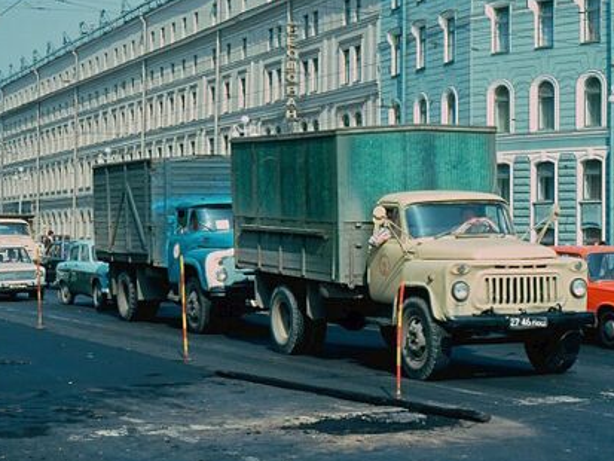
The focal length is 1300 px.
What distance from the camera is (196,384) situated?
1579 centimetres

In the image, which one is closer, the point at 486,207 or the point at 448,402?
the point at 448,402

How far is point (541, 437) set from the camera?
11.5 meters

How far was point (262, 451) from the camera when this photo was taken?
1081 cm

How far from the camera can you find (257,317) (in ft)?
94.0

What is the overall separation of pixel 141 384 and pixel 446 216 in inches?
180

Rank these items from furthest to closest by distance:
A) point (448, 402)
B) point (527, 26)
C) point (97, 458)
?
point (527, 26) → point (448, 402) → point (97, 458)

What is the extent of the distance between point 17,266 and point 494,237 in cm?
2221

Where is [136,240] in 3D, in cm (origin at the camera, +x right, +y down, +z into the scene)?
(-348, 20, 2639)

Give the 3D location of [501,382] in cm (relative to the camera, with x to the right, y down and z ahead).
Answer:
(236, 185, 1594)

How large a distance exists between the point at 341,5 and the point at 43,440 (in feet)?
179

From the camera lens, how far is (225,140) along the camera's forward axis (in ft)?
252

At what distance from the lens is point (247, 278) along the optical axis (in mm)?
23028

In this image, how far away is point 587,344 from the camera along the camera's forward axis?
22.1 metres

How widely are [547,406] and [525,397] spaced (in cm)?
76

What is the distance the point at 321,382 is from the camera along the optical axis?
15.8 meters

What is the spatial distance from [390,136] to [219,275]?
19.0ft

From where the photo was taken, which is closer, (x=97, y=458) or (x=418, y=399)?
(x=97, y=458)

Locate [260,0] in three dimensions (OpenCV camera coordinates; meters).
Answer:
(-2.52, -12.54, 71.36)

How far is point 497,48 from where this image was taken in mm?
55722

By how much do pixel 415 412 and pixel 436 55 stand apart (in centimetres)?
4690

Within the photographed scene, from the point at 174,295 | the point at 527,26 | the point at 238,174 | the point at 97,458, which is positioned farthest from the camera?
the point at 527,26
